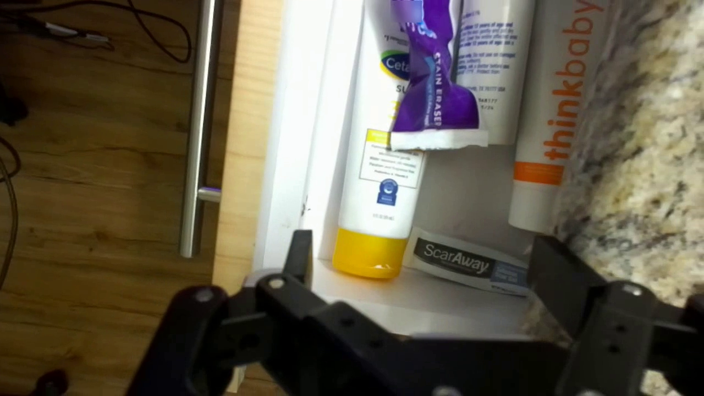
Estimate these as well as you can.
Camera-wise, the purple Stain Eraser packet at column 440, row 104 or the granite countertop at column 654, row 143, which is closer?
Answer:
The granite countertop
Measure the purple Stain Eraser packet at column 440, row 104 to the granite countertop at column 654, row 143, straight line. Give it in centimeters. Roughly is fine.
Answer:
9cm
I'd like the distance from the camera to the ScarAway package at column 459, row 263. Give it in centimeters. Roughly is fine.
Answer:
26cm
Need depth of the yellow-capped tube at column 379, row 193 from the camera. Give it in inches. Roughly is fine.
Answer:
9in
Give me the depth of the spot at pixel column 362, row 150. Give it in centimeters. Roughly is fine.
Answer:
23cm
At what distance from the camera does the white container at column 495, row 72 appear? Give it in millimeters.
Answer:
202mm
